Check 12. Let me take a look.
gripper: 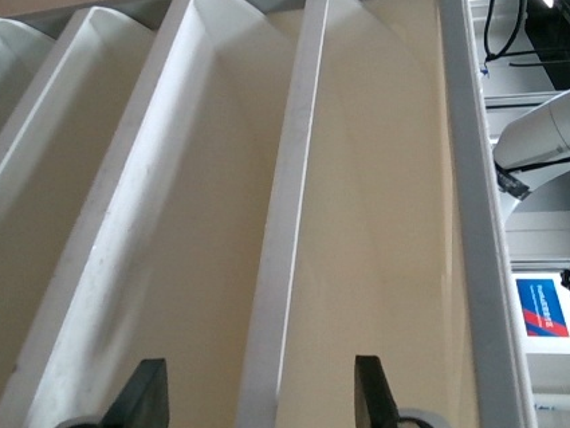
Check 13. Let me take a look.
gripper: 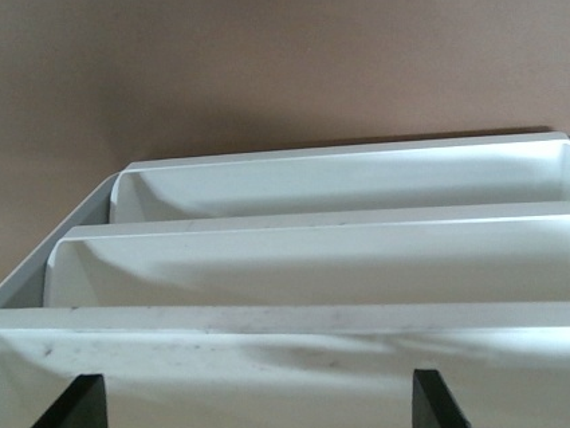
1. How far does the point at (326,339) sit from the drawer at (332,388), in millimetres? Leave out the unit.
21
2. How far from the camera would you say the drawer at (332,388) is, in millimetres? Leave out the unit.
177
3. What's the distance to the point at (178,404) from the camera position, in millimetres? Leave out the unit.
195
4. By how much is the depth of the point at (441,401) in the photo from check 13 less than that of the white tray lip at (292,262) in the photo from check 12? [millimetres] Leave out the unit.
42
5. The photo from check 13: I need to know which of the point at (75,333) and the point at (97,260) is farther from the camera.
point at (97,260)
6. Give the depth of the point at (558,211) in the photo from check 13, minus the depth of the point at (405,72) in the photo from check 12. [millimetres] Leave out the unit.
-37
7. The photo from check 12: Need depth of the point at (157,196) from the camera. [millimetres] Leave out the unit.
219
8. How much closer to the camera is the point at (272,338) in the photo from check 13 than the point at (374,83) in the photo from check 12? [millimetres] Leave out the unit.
72
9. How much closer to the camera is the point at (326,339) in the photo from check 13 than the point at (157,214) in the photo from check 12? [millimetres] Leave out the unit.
49
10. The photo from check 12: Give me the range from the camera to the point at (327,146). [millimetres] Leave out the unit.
224
